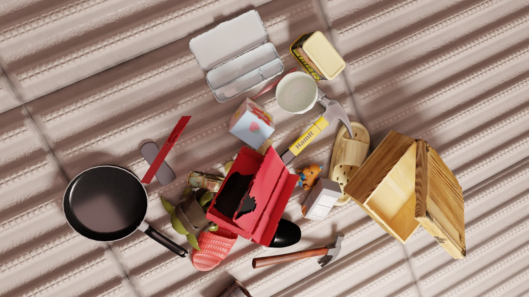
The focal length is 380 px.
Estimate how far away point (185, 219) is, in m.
0.969
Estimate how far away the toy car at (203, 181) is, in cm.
103.6
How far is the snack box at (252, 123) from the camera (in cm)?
100.0
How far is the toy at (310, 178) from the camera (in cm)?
109.3
